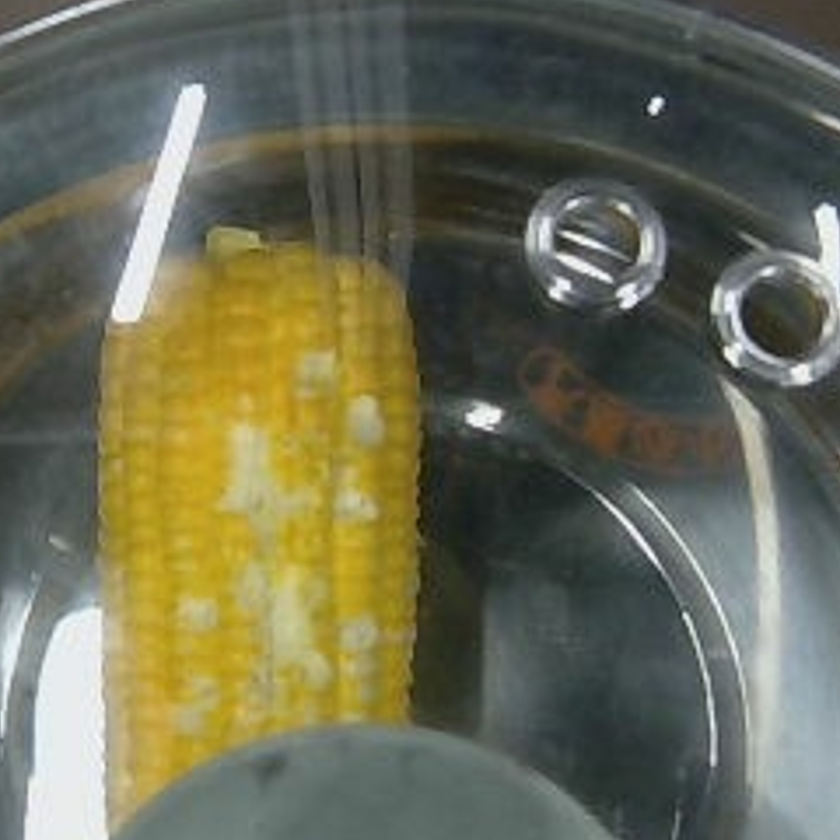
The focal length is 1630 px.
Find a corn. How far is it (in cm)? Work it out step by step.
Position in the image: (260, 393)
Endpoints: (103, 525), (414, 525)
Size in pixels = 414 - 103 = 311 px
Physical size ≈ 4.9 cm
Depth = focal length * physical size / size in pixels = 1630 * 4.9 / 311 = 25.7 cm
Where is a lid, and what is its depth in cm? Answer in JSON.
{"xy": [516, 362], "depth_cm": 28.6}
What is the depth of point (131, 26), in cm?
20.5
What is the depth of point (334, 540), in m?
0.25
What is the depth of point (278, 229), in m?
0.24
